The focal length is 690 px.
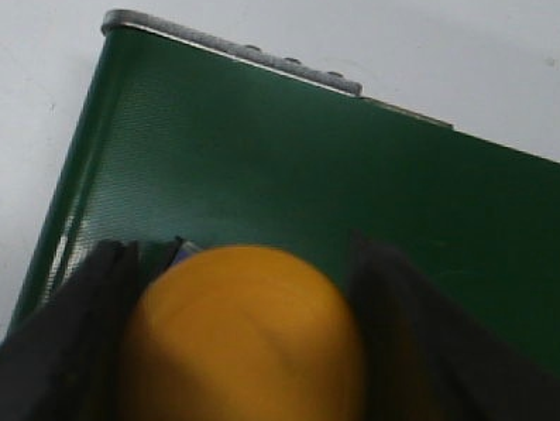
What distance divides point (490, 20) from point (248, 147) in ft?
0.535

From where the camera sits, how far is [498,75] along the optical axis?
1.016 ft

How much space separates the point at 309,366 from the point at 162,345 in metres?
0.022

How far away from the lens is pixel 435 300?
0.334ft

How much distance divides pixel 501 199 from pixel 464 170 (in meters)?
0.015

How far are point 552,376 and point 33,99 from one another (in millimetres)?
219

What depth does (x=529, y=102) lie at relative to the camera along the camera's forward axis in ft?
1.024

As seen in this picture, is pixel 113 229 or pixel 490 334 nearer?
pixel 490 334

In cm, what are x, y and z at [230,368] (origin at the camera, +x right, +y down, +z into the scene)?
(-0.7, 2.3, 10.6)

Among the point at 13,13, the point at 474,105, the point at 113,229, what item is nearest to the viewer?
the point at 113,229

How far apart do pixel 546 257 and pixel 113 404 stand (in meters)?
0.162

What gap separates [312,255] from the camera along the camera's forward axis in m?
0.208

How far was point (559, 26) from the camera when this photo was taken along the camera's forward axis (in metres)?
0.321

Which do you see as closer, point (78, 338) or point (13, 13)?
point (78, 338)

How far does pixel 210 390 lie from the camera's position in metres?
0.105

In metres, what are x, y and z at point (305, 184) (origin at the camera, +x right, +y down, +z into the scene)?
(0.008, -0.008, 0.209)

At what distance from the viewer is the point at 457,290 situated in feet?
0.718

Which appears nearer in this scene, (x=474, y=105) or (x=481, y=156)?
(x=481, y=156)

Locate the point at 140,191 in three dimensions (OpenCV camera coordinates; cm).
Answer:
(-4.0, -0.5, 19.6)

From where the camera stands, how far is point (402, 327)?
3.87 inches

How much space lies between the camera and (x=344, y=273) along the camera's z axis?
0.688 ft

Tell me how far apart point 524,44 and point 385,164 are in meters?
0.139

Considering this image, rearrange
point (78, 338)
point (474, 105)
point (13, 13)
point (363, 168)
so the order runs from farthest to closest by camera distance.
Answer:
1. point (474, 105)
2. point (13, 13)
3. point (363, 168)
4. point (78, 338)
